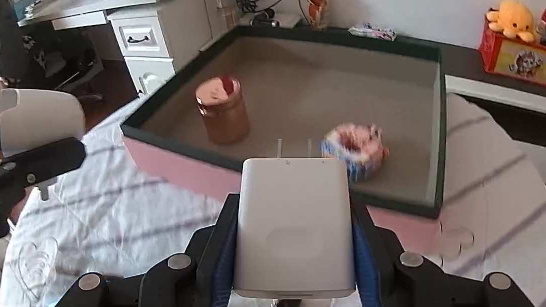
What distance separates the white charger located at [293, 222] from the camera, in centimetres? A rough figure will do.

10 centimetres.

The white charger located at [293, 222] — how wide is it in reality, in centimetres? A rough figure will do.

4 centimetres wide.

